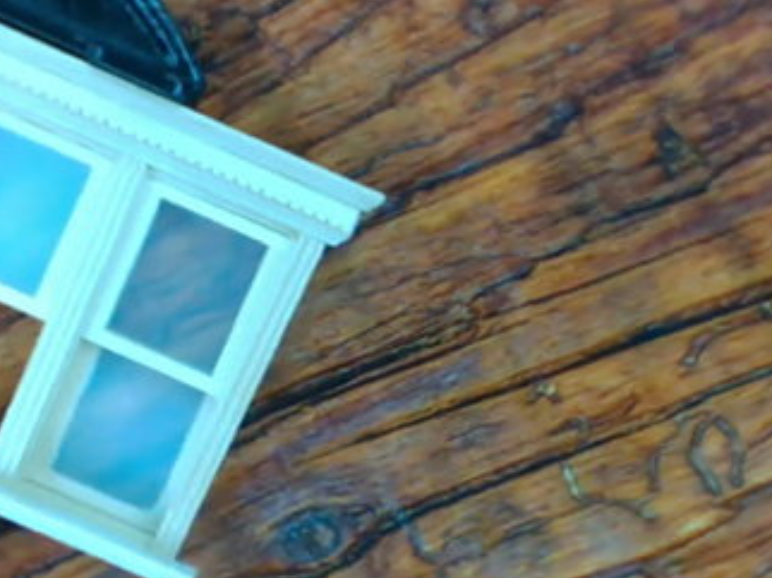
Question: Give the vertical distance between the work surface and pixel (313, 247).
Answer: 1.5cm

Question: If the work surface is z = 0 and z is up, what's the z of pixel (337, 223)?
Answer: 2.0cm

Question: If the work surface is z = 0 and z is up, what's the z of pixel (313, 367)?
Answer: 0.0cm

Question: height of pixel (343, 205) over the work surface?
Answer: 2.0cm

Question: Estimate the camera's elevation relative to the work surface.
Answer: 37.1cm

